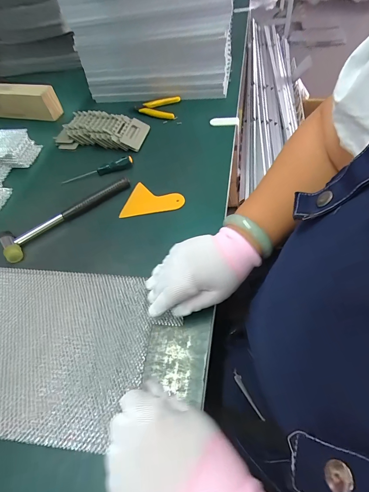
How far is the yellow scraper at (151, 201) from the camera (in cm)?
47.4
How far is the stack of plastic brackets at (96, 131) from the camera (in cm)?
59.7
